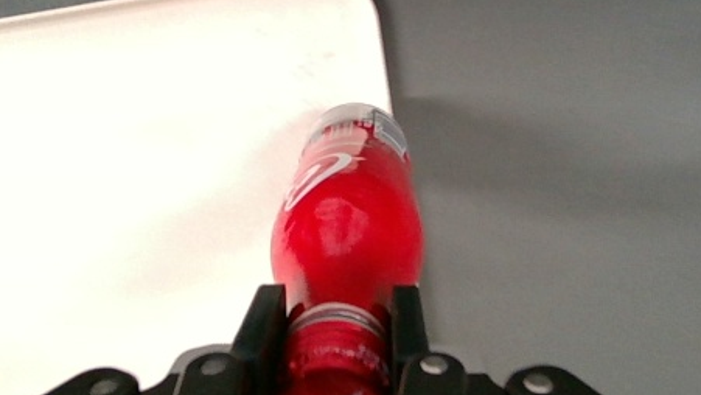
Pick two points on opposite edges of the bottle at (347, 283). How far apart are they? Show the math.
Actual size ≈ 3.8 cm
Edge pixels: (280, 283), (414, 283)
Size in the image = 414 − 280 = 134 px
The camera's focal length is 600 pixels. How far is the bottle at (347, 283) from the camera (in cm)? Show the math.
Depth = focal length × actual size / size in the image = 600 × 3.8 / 134 = 17.0 cm
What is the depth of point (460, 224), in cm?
36.1
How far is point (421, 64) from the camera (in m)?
0.346
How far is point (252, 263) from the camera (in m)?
0.380
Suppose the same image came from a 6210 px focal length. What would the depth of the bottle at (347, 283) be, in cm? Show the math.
Depth = focal length × actual size / size in the image = 6210 × 3.8 / 134 = 176.1 cm
